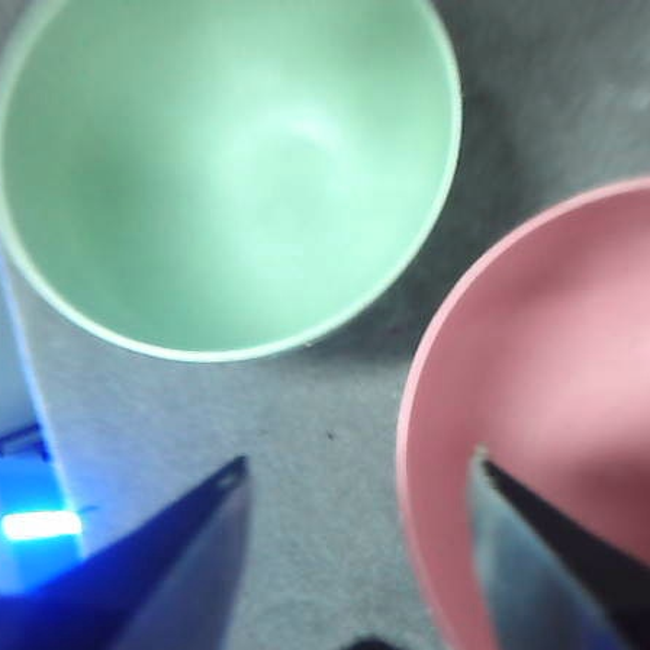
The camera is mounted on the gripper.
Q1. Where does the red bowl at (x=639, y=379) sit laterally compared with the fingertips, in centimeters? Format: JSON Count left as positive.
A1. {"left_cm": -9.9}

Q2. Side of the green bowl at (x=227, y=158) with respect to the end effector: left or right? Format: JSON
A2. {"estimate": "left"}

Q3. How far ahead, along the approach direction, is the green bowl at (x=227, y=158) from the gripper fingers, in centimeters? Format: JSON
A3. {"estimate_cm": 16.1}

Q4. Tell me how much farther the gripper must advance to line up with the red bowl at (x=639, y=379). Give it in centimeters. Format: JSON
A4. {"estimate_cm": 9.7}

